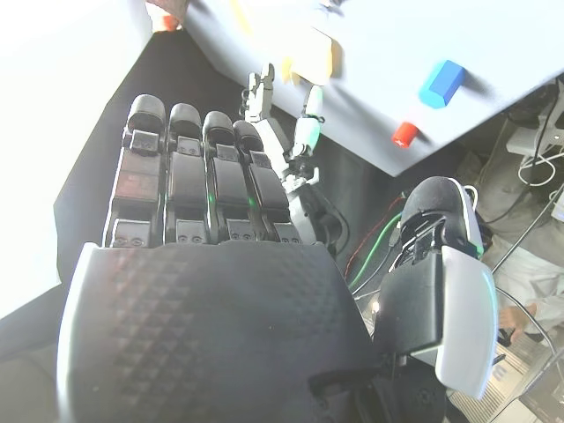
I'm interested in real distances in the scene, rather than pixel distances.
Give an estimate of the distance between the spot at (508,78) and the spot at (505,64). 0.02 m
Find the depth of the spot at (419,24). 0.26 m
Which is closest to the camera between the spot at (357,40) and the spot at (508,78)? The spot at (508,78)
